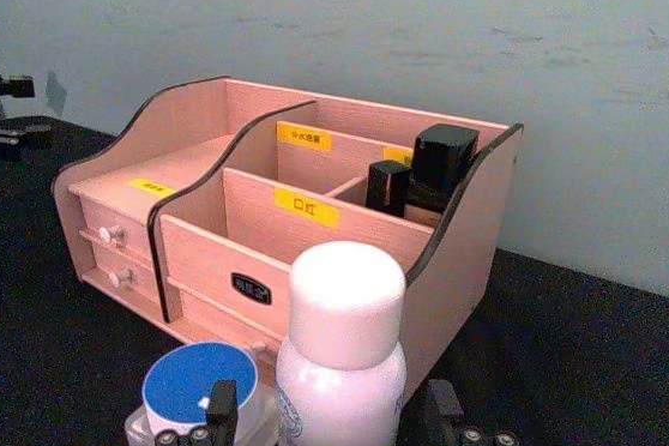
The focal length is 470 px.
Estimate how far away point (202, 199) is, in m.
0.325
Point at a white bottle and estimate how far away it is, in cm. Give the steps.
Location: (341, 368)
Endpoints: (277, 368), (404, 366)
Size in pixels = √((404 − 277)² + (368 − 366)²) = 127 px
True size ≈ 4.1 cm
Depth = focal length × true size ÷ size in pixels = 470 × 4.1 ÷ 127 = 15.2 cm
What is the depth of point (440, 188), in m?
0.260
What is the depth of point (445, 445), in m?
0.140
